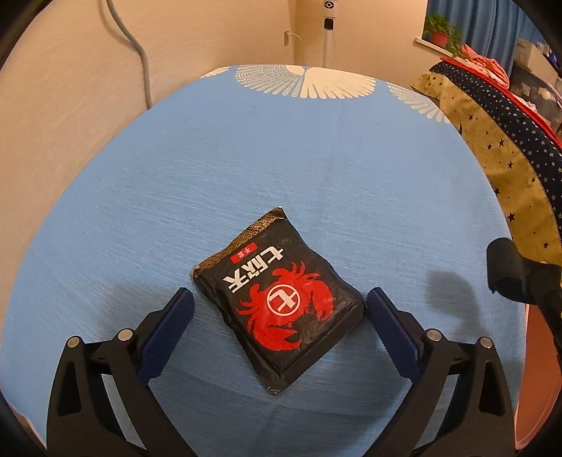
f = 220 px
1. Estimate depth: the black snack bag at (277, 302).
About 10.5 centimetres.
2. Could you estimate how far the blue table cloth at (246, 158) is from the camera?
Approximately 17.5 centimetres.
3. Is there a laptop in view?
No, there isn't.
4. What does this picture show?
A black gripper is reaching toward a small black packet with a red crab on it, lying on a blue tablecloth.
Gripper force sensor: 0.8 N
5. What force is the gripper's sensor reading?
0.8 N
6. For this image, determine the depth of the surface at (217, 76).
It's about 31.8 centimetres away.
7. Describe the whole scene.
A table with a blue covering, decorated with pale fan-like patterns at its far end, has a dark packet with red artwork on it. Black gripper fingers come in from the bottom of the view, and another dark, rounded part shows at the right. Behind the table are a pale wall, a green plant in a red pot and some patterned fabric in black and gold.
